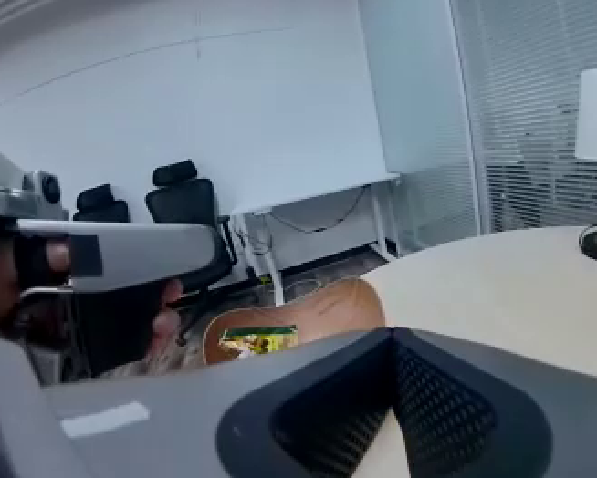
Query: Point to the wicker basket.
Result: I can't tell, because I don't see any wicker basket.
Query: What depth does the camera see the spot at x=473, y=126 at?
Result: 996 mm
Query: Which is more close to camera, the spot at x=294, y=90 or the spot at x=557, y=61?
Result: the spot at x=557, y=61
